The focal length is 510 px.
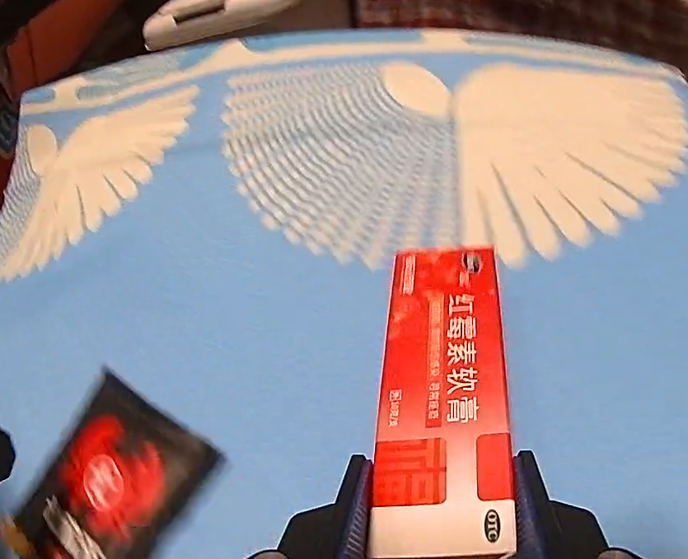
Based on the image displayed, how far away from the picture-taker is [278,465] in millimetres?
157

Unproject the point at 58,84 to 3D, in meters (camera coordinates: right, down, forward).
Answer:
(-0.244, -0.168, 0.354)

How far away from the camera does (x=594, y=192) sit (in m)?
0.198

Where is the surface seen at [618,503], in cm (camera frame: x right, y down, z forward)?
(7.5, 6.1, 11.5)

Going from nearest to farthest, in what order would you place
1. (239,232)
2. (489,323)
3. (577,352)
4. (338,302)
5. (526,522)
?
(526,522) → (489,323) → (577,352) → (338,302) → (239,232)

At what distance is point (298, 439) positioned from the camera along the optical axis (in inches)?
6.38

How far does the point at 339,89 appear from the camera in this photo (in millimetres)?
284

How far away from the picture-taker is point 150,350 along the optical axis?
204 millimetres

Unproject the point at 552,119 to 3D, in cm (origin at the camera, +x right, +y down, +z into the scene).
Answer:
(10.2, -8.5, 23.6)

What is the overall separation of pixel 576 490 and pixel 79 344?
0.217 m

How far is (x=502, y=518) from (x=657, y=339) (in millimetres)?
93

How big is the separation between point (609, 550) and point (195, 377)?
0.160m

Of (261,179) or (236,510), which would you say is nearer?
(236,510)

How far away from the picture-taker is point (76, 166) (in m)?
0.323

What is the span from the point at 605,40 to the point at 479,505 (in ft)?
1.811

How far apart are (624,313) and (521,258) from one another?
0.149 ft

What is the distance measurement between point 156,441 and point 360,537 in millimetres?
107

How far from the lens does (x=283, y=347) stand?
190 millimetres

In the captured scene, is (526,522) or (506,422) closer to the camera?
(526,522)

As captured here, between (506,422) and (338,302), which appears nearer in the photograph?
(506,422)

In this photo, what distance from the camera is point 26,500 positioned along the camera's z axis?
169 mm

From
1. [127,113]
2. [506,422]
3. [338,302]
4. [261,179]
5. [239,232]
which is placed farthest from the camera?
[127,113]

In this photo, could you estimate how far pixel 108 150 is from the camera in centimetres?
31.9
